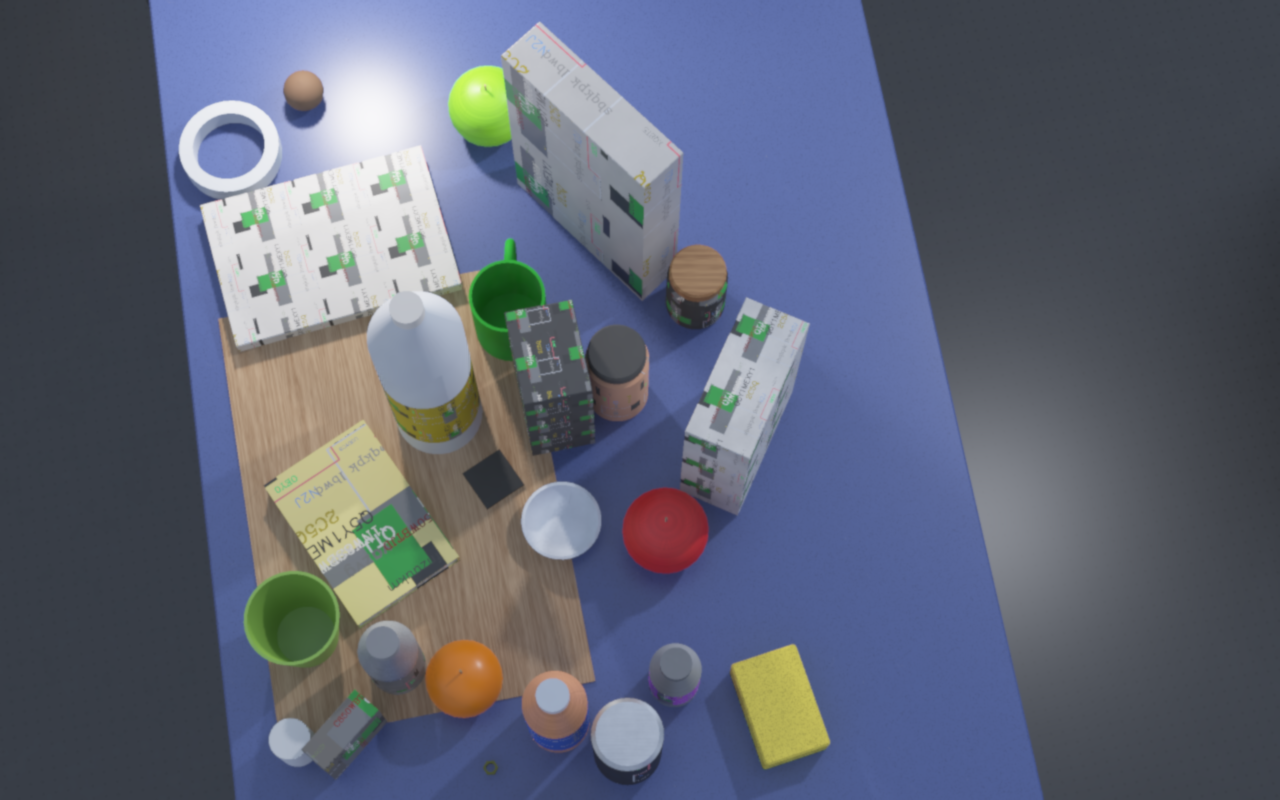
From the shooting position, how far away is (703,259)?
6.436ft

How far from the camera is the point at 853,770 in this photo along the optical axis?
190.6 centimetres

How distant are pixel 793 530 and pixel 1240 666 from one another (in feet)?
3.885

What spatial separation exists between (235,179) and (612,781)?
2.409ft

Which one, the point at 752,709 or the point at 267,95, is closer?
the point at 752,709

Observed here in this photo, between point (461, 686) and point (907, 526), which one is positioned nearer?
point (461, 686)

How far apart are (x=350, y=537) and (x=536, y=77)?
49.3 cm

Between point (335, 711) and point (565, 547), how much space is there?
281mm

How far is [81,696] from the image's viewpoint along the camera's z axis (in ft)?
9.376

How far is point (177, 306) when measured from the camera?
303.8 cm

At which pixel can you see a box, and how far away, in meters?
[593, 160], 1.827 meters

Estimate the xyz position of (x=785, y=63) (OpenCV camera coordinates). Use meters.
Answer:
(0.157, -0.363, 2.132)

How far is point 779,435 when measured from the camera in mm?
2006

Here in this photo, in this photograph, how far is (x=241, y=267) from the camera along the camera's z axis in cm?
203.8

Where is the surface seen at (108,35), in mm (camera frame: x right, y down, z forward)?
(-854, -586, 3177)

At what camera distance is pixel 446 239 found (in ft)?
6.721

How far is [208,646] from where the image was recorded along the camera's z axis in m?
2.881

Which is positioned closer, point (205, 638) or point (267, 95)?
point (267, 95)
